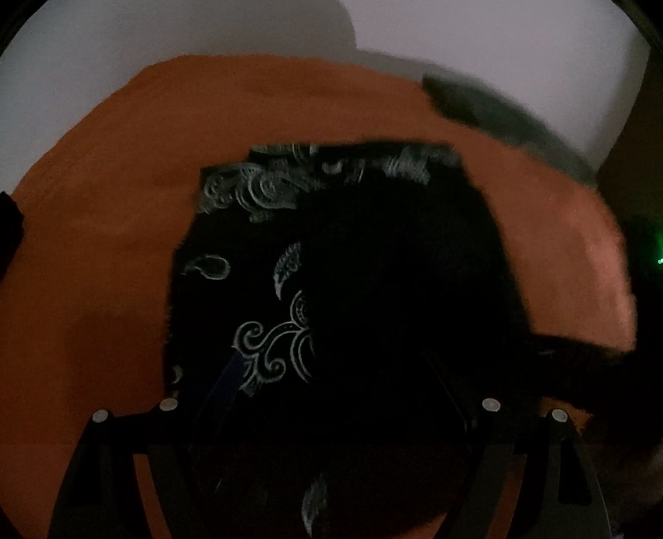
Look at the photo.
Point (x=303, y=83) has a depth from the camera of 15.7 inches.
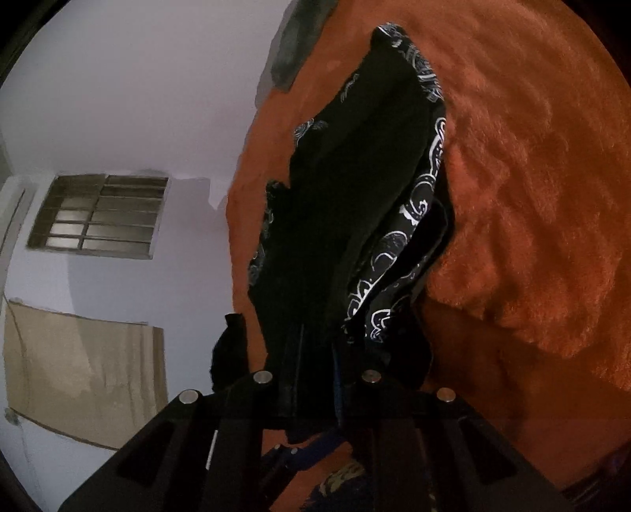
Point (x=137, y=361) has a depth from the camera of 27.3 inches.
